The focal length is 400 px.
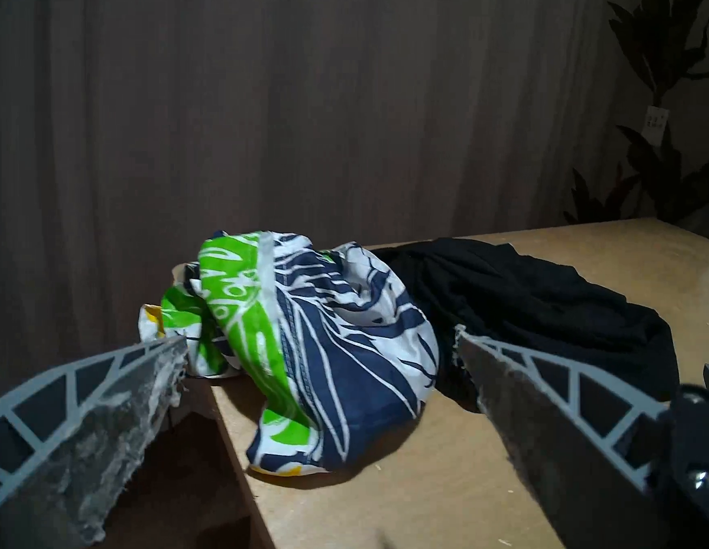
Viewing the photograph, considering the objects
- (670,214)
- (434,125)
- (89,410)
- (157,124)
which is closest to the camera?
(89,410)

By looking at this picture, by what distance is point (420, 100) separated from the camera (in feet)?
3.603

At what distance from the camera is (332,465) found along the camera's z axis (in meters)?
0.197

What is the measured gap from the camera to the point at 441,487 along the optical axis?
0.216 m

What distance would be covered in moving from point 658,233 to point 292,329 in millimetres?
980

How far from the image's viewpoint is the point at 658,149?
4.175 ft

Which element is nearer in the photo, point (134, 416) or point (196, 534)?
point (134, 416)

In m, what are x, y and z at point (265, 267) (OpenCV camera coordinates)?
(-0.054, -0.003, 0.241)

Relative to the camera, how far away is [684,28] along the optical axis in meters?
1.035

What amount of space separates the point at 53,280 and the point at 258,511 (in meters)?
0.870

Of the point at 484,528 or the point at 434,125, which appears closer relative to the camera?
the point at 484,528

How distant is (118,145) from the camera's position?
747 millimetres

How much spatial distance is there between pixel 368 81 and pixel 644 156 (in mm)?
973

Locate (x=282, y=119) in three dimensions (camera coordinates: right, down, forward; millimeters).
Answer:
(-178, -384, 938)

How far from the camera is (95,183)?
74.8 cm

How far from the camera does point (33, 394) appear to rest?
0.215 feet

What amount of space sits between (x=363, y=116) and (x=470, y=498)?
1001 millimetres

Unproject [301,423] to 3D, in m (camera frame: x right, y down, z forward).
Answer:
(-0.027, 0.078, 0.208)

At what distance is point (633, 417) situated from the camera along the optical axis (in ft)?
0.218

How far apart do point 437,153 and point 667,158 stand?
840 mm

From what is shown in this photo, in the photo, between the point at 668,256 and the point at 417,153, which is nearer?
the point at 668,256

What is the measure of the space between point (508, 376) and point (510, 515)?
6.34 inches

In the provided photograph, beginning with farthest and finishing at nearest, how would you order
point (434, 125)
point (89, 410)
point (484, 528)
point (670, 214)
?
point (670, 214) > point (434, 125) > point (484, 528) > point (89, 410)
